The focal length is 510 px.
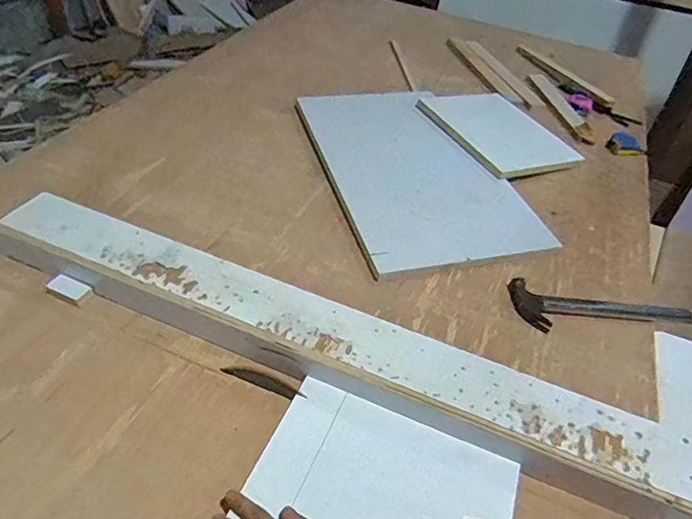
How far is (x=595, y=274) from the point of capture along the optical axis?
94.1 centimetres

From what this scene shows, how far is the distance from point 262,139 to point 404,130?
32.8 cm

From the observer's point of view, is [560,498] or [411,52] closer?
[560,498]

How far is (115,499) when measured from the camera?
1.902ft

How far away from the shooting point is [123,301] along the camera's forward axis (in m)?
0.774

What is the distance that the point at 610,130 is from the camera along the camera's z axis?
1311 millimetres

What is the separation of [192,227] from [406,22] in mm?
1065

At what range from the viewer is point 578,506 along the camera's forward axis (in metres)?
0.621

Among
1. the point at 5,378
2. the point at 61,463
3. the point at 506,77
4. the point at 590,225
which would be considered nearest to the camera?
the point at 61,463

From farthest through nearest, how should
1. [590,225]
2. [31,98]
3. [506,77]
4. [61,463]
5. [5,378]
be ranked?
[31,98]
[506,77]
[590,225]
[5,378]
[61,463]

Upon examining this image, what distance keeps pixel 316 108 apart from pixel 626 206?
0.716 m

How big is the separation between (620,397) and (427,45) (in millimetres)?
1179

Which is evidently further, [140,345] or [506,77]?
[506,77]

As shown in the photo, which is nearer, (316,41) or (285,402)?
(285,402)

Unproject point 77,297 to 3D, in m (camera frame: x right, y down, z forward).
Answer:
(-0.398, 0.056, 0.761)

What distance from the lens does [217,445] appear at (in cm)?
62.8

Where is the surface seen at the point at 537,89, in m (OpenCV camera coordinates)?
(0.532, -0.473, 1.423)

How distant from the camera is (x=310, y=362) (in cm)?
68.2

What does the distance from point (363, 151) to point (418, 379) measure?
587 mm

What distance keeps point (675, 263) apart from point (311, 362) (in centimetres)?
159.5

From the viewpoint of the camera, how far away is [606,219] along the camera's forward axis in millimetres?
1028

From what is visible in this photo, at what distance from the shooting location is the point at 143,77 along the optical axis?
2.509 metres

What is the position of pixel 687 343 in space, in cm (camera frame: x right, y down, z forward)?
(54.0, 13.3, 80.9)
